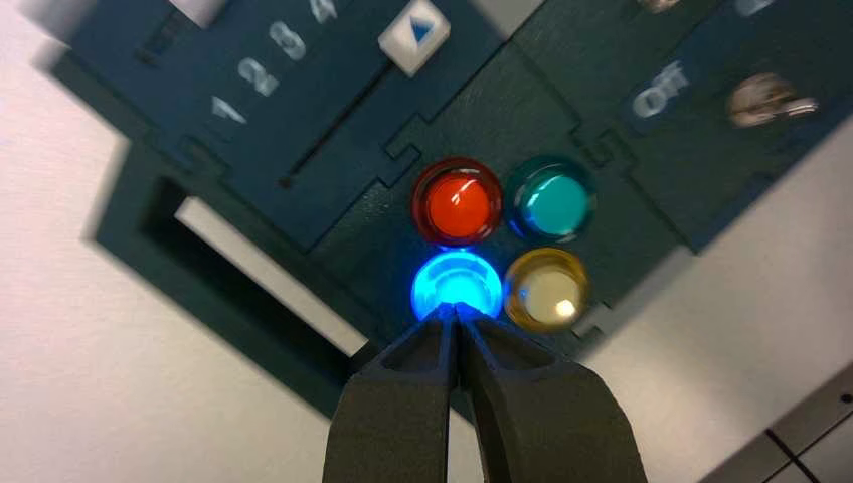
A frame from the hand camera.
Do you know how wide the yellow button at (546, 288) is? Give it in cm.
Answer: 2.8 cm.
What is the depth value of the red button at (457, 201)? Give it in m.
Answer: 0.144 m.
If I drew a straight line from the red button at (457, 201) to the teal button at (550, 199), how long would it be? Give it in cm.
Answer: 3.2 cm.
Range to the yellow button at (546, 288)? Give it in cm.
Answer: 15.6 cm.
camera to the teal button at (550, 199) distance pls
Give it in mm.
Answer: 146 mm.
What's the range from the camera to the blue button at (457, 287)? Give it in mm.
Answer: 152 mm.
